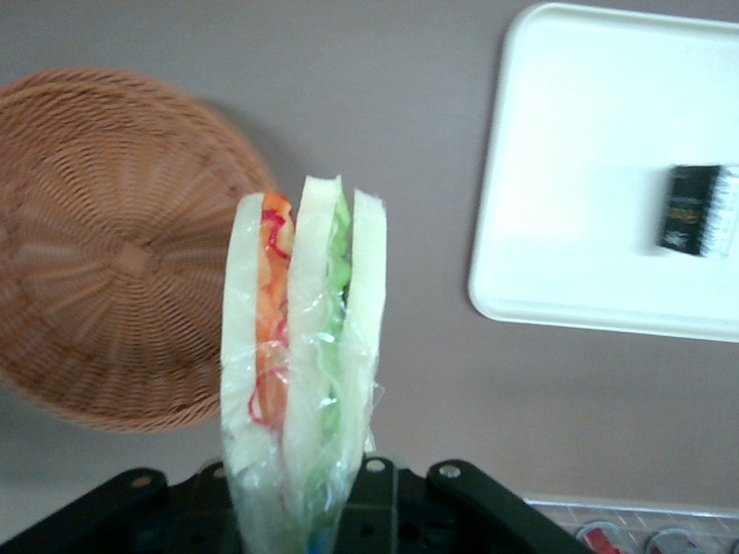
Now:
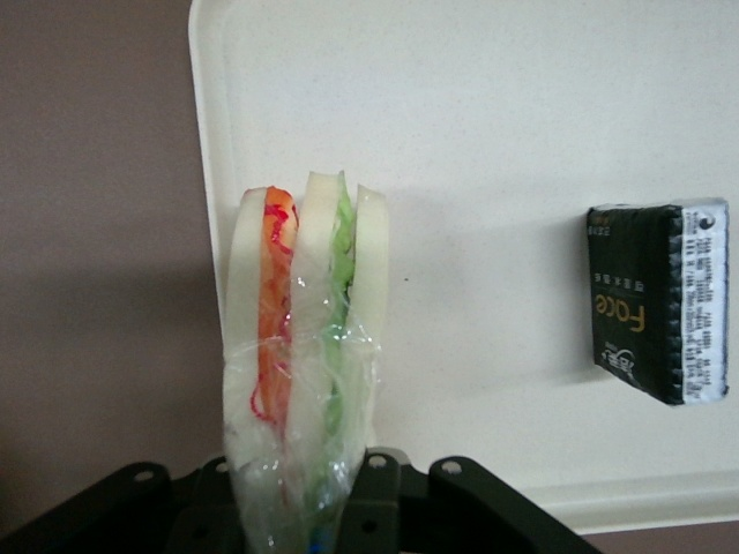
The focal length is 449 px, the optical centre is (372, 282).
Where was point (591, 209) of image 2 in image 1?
[678, 165]
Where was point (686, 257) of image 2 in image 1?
[722, 190]
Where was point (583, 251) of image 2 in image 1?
[668, 186]
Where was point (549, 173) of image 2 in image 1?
[661, 142]
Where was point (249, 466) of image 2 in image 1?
moved
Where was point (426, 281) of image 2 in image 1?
[586, 187]
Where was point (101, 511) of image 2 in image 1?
on the gripper
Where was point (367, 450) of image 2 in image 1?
on the gripper
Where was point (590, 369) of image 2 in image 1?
[656, 249]
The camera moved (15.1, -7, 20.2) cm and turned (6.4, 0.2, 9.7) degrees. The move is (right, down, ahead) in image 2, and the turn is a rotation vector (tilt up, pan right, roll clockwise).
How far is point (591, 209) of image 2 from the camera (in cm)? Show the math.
Same point in image 1: (678, 165)
Lens distortion: small
Without the rotation = (678, 165) rotated by (-6.4, -0.2, -9.7) degrees = (648, 169)
Parallax in x = 648 - 591 = 57 px
Pixels from centre = 648 - 372 = 276 px
Depth = (focal length × move right - pixels from centre × move ahead) / parallax = (449 × 15.1 - 276 × 20.2) / 57 = (6779.9 - 5575.2) / 57 = 1204.7 / 57 = 21.1 cm
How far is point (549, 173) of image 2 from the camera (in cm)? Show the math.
Same point in image 1: (661, 142)
Lens distortion: small
Without the rotation = (661, 142) rotated by (-6.4, -0.2, -9.7) degrees = (627, 151)
Parallax in x = 627 - 549 = 78 px
Pixels from centre = 627 - 372 = 255 px
Depth = (focal length × move right - pixels from centre × move ahead) / parallax = (449 × 15.1 - 255 × 20.2) / 78 = (6779.9 - 5151) / 78 = 1628.9 / 78 = 20.9 cm
